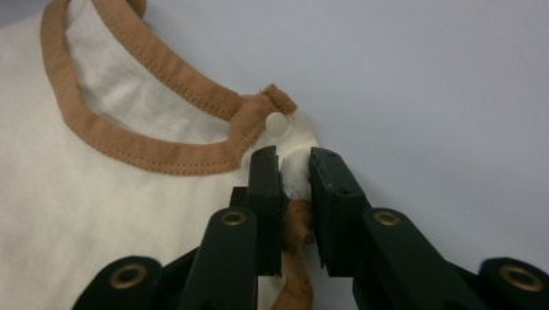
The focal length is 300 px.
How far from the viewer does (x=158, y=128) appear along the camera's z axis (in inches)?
3.74

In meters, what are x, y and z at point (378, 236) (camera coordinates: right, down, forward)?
(0.022, 0.017, 0.063)

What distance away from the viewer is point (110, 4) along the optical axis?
0.091 m

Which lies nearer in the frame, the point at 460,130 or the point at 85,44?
the point at 85,44

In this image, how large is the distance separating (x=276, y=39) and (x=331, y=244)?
10.3 cm

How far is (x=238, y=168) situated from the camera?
93 millimetres

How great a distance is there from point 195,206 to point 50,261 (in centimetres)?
4.3

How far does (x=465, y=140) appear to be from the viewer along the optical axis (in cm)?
12.2

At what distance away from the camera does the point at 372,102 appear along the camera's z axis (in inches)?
5.05

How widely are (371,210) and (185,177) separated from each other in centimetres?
5.5

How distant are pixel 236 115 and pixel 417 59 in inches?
3.69

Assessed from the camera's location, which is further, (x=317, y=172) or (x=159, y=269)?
(x=317, y=172)

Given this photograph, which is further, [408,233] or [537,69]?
[537,69]

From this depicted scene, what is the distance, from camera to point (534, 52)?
139 millimetres

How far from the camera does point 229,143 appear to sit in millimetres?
95

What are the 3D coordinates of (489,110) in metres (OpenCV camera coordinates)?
(0.091, -0.019, 0.127)

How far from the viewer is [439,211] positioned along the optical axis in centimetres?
11.1
